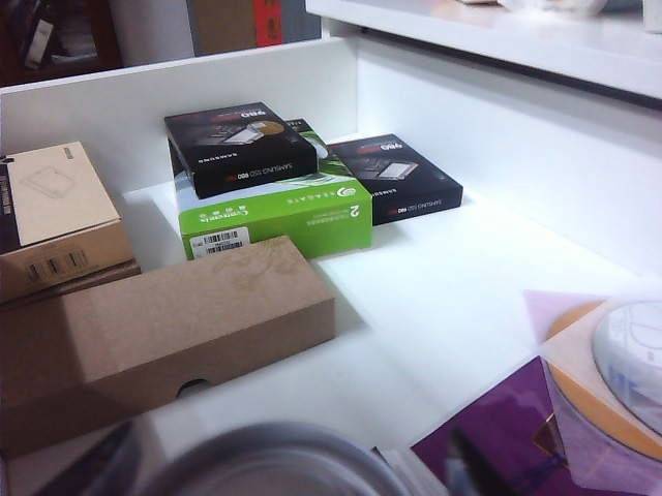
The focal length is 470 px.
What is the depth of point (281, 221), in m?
0.345
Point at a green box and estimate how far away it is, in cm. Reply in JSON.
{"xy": [323, 209], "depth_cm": 35.3}
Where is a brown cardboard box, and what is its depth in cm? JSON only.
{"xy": [116, 351], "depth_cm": 25.4}
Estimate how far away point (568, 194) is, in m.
0.373
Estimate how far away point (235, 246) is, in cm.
34.0
